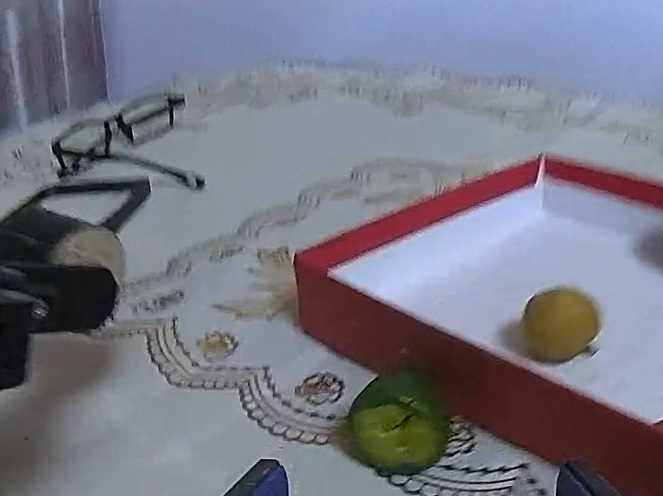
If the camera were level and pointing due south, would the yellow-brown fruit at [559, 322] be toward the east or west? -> west
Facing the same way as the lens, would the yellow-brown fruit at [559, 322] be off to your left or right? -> right
